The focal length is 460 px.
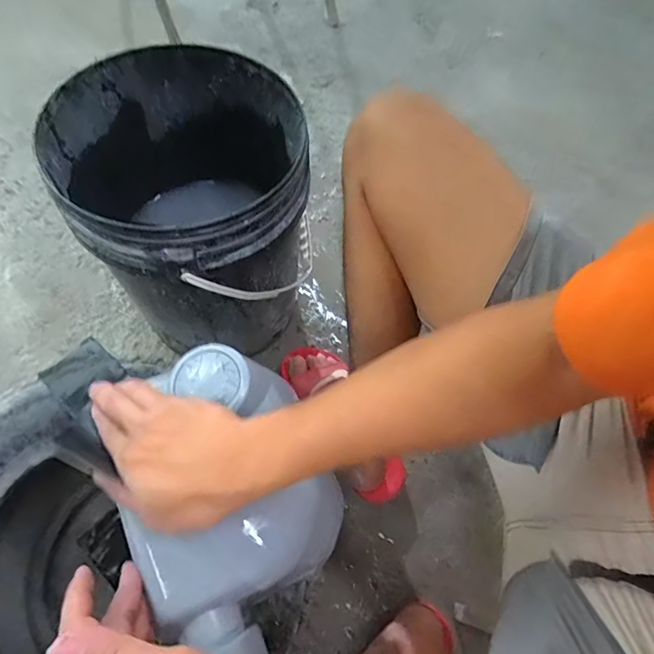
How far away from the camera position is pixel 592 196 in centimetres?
104.9

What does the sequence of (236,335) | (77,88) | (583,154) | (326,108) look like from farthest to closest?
(326,108) > (583,154) > (236,335) > (77,88)

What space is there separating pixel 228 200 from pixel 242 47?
65.5 cm

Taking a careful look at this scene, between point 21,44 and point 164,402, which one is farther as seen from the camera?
point 21,44

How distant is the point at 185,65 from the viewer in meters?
0.589

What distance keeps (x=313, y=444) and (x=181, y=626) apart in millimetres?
177

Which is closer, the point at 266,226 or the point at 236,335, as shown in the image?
the point at 266,226

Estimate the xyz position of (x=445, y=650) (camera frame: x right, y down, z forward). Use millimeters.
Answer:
(136, 373, 526)

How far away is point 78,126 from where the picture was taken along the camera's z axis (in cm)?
55.8

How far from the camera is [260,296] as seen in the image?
1.905ft

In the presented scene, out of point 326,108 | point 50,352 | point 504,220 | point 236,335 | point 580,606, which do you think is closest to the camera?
point 580,606

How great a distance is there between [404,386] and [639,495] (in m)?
0.199

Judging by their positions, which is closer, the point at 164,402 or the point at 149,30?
the point at 164,402

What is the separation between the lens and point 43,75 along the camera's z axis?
1100 millimetres

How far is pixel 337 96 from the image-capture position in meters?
1.097

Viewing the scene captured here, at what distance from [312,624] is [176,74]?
2.448ft

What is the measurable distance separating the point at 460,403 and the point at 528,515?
194mm

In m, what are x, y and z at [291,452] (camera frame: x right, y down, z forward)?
(-0.024, 0.084, 0.305)

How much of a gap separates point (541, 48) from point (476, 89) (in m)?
0.215

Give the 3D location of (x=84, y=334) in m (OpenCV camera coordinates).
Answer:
(-0.416, 0.012, 0.783)

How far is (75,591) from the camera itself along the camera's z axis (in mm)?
293

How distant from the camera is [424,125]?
42.3 cm

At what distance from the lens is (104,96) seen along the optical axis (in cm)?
57.7
